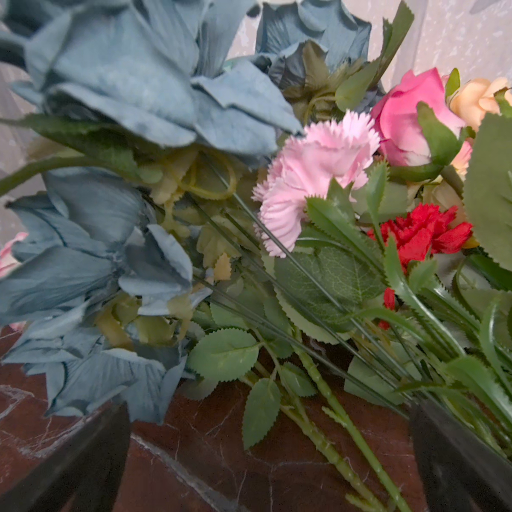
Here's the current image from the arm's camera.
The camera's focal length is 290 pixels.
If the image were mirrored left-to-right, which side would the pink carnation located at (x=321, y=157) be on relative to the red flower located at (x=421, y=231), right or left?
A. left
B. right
B.
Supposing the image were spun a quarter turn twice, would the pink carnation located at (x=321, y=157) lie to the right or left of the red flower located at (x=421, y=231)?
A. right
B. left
A.
